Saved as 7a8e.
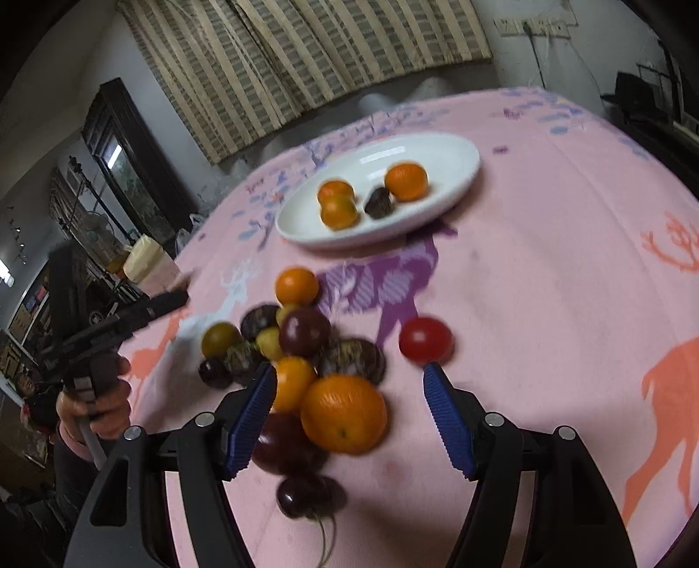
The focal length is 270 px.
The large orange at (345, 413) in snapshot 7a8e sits 4.6 in from the camera.
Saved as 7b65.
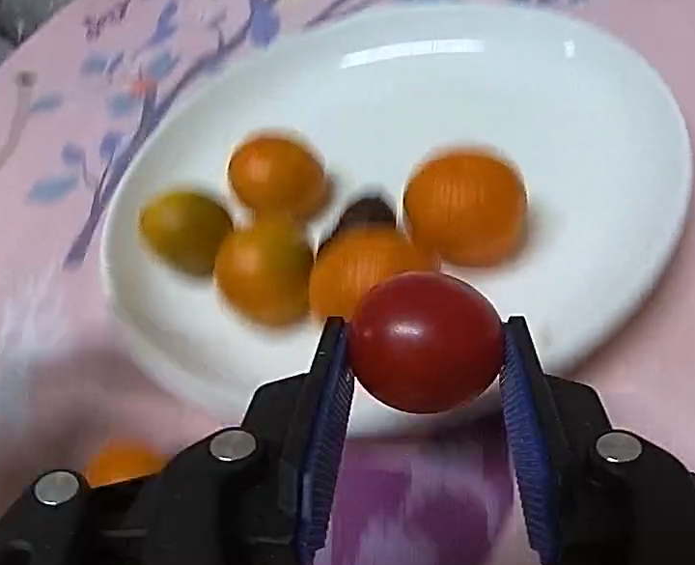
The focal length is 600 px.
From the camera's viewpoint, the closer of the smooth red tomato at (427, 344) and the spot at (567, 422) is the spot at (567, 422).
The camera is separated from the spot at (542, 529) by 3.0 in.
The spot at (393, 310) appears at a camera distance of 4.5 in.
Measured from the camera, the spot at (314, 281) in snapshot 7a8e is 8.9 in away.
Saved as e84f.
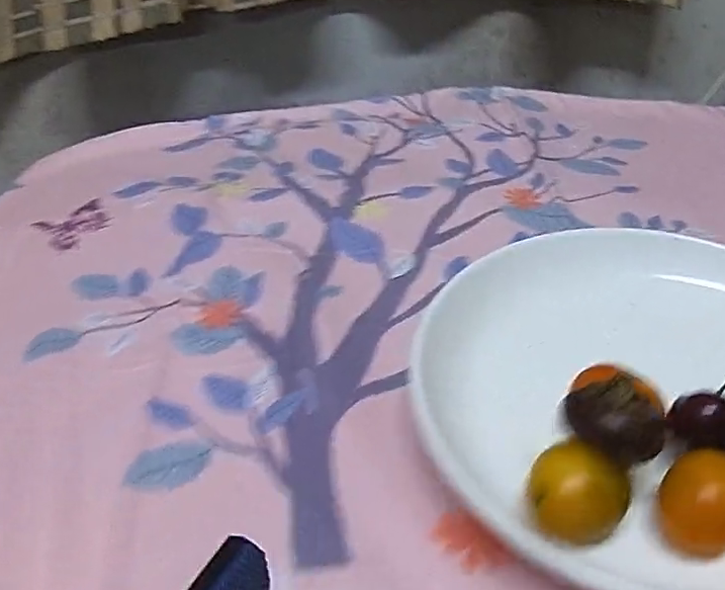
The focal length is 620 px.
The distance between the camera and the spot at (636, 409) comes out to 7.6 in.
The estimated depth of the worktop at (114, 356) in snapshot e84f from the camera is 13.0 in.
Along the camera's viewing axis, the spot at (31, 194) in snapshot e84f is 20.4 in out.
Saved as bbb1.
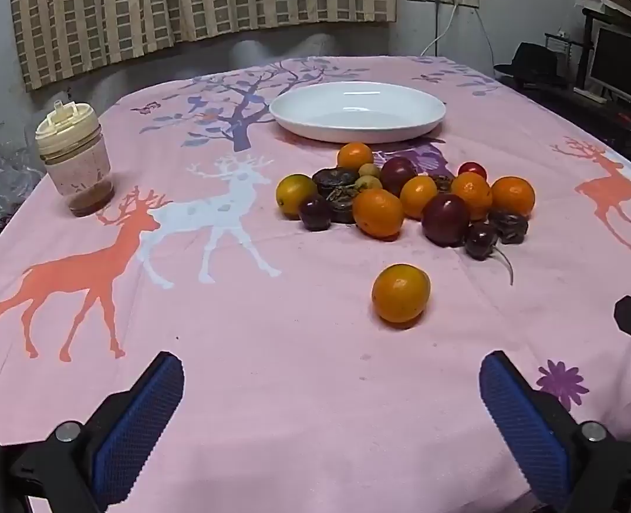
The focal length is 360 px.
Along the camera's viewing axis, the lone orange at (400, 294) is 8.3 in out.
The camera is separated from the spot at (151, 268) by 11.1 in.
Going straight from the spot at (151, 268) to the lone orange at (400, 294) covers 8.0 in.
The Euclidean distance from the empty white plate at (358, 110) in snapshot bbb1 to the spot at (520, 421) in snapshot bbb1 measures 21.1 in.
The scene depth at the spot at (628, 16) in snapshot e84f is 38.3 in.
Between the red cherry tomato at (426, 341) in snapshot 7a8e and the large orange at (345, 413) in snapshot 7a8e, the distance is 2.2 in.
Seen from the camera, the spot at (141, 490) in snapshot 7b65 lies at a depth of 3.2 in.
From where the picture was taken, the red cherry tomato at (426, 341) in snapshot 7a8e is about 5.5 in away.
